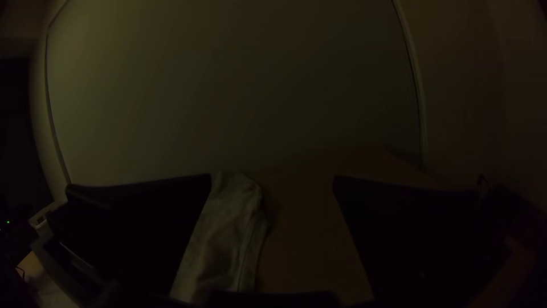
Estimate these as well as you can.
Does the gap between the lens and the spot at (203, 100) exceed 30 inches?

nope

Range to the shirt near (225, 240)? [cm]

It's roughly 27.2 centimetres from the lens.

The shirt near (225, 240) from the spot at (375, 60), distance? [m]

Just about 0.632 metres.

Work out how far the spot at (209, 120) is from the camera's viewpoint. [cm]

57.9 centimetres or so.

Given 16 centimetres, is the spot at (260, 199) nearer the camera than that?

nope

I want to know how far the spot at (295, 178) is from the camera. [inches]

Around 17.6 inches.

